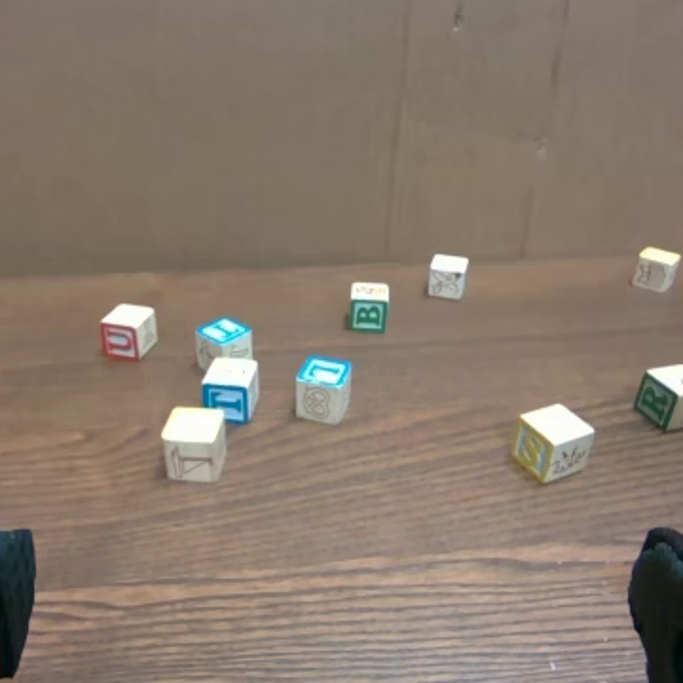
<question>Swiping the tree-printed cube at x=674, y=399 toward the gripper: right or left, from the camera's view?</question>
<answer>left</answer>
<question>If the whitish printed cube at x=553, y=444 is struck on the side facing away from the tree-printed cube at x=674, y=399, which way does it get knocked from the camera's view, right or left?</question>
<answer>right</answer>
